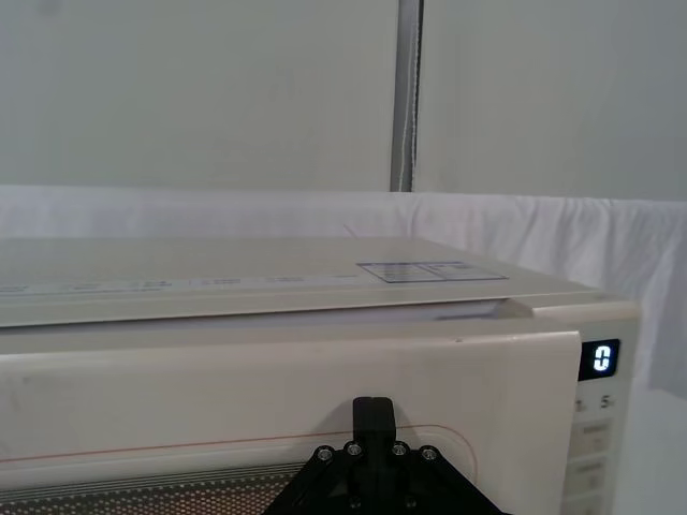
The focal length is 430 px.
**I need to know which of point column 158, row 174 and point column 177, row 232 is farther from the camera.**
point column 158, row 174

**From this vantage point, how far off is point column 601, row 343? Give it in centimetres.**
25

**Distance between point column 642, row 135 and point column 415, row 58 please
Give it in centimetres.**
54

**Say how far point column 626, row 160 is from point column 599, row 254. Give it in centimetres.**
34

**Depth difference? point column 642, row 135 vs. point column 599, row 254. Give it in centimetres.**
20

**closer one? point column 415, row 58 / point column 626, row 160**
point column 415, row 58

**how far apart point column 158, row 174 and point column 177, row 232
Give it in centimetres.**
28

